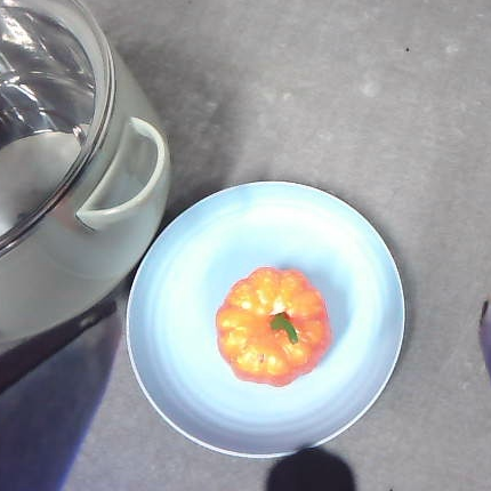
The blue plate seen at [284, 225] lies ahead of the gripper tips, along the gripper axis, by 268 millimetres.
Right now, the lid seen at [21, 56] is 369 millimetres from the gripper tips.
Seen from the wrist camera, the blue plate is offset from the fingertips by 14 millimetres to the left.
